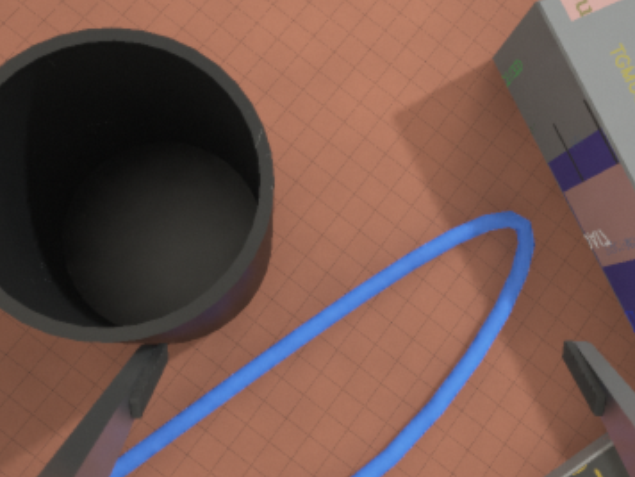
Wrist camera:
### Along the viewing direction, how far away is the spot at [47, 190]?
It's roughly 7.9 in from the lens.

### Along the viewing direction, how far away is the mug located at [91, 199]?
It's roughly 8.8 in from the lens.

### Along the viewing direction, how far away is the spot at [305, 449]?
It's roughly 8.7 in from the lens.

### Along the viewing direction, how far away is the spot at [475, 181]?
It's roughly 9.4 in from the lens.

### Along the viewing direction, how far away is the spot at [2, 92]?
It's roughly 6.0 in from the lens.

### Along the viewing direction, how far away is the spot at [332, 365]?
It's roughly 8.9 in from the lens.

